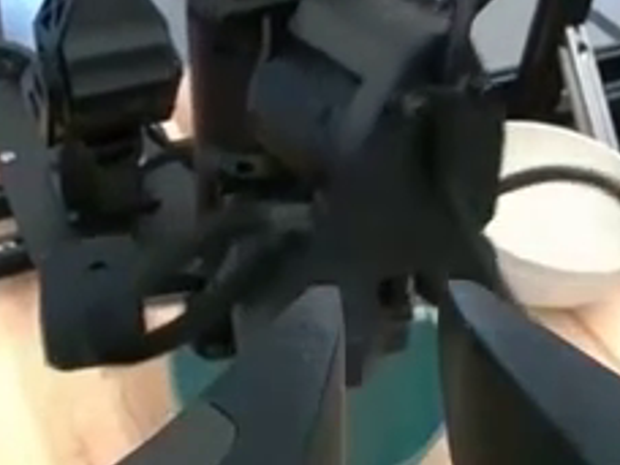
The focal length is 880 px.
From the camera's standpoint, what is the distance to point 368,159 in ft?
0.81

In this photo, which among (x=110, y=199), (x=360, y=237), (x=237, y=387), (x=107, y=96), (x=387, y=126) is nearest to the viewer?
(x=237, y=387)

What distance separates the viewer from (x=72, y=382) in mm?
523

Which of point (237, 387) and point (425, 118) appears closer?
point (237, 387)

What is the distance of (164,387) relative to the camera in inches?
20.75

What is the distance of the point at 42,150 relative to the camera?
627 millimetres

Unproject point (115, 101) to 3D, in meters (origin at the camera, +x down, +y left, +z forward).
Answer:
(-0.077, 0.114, 0.514)

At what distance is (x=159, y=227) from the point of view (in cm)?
58.3

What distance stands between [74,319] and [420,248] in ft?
0.47

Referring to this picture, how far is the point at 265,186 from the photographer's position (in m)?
0.31

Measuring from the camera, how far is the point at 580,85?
2.257 feet

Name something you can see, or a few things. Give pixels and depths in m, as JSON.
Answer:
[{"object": "white bowl", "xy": [569, 227], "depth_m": 0.635}]

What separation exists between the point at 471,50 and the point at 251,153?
99 millimetres

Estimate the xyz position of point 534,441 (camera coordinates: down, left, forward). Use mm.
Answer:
(17, -18, 74)

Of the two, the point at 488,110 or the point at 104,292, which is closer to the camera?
the point at 488,110

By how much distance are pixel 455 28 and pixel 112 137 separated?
1.148 ft

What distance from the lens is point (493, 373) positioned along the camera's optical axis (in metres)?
0.08

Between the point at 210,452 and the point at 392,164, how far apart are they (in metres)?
0.19
